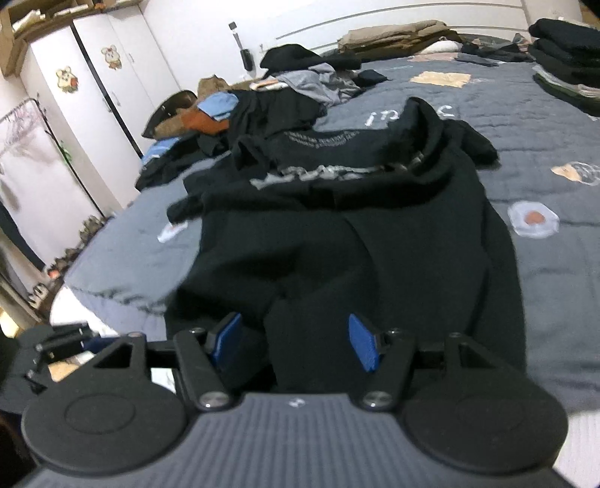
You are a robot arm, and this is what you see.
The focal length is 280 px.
Tell me how far into the scene the spot at pixel <240, 20> sits, measured from the camera.
[1] 62.0 inches
[2] 30.6 inches
-> 1
Estimate the real-world distance between the spot at pixel <444, 97> and the spot at pixel <481, 228>.
[1] 10.0 inches
[2] 21.3 inches
-> 2
Can you tell how far the spot at pixel <350, 118> is from the camera?
[1] 11.8 inches
[2] 47.8 inches
[3] 23.7 inches
-> 3
Roughly how much farther back than the spot at pixel <481, 228> is the spot at pixel <176, 297>?
[1] 1.4 inches
[2] 2.6 inches
-> 1
which one is more distant the spot at pixel <444, 97> or the spot at pixel <292, 45>
[1] the spot at pixel <444, 97>
[2] the spot at pixel <292, 45>
-> 2
distance the spot at pixel <176, 297> and the spot at pixel <240, 20>
[1] 89.5 inches
[2] 195.8 inches
[3] 132.4 inches
-> 1
I want to know how far the spot at pixel <398, 100> is from the camera.
[1] 34.5 inches
[2] 24.2 inches
-> 2
